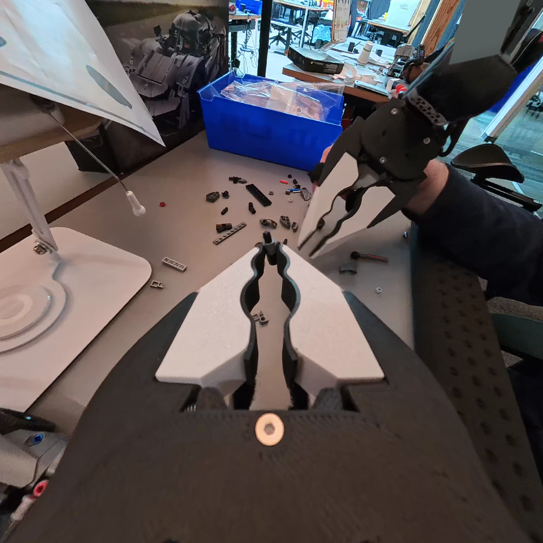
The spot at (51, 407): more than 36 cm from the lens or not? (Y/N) N
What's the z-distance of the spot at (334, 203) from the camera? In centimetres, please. 44.1
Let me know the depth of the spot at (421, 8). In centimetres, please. 445.0
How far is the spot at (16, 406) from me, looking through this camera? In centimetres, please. 18.5
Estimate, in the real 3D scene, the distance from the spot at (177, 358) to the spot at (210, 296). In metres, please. 0.029
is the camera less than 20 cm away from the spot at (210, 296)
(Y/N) Y
